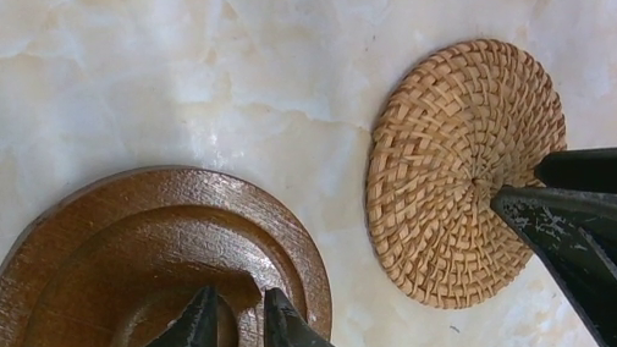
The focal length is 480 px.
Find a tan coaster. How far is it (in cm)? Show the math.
Pixel: (467, 127)
Edge pixels: (418, 299), (500, 42)
Size in pixels = √((500 − 418)² + (299 − 42)²) = 270 px
Actual size ≈ 10.4 cm
Depth = focal length × actual size / size in pixels = 480 × 10.4 / 270 = 18.5 cm
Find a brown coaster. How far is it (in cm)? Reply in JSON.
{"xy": [114, 262], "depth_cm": 13.3}
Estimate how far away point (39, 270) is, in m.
0.13
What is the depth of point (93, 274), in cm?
13.2
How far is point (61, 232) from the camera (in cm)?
12.6
